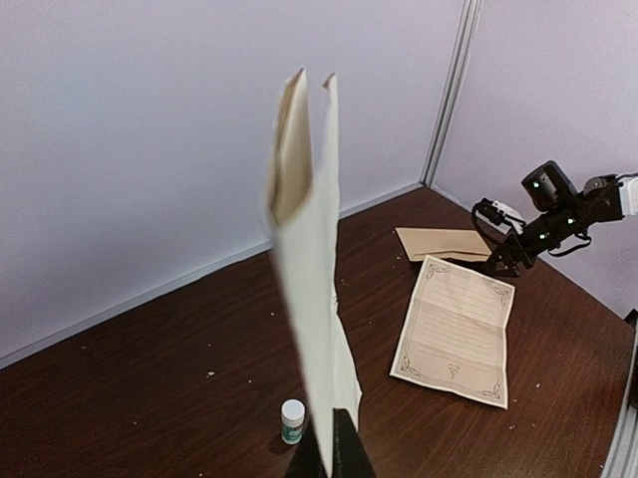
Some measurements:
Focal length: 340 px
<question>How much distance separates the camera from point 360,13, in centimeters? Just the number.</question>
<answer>49.6</answer>
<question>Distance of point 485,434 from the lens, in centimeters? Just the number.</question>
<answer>38.2</answer>
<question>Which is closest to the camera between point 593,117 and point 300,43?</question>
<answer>point 300,43</answer>
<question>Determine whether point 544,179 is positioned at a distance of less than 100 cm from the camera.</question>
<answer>Yes</answer>
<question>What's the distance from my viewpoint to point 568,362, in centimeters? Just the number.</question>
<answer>48.0</answer>
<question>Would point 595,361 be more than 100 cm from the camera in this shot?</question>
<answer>No</answer>
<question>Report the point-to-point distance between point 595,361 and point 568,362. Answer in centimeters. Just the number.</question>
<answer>7.9</answer>
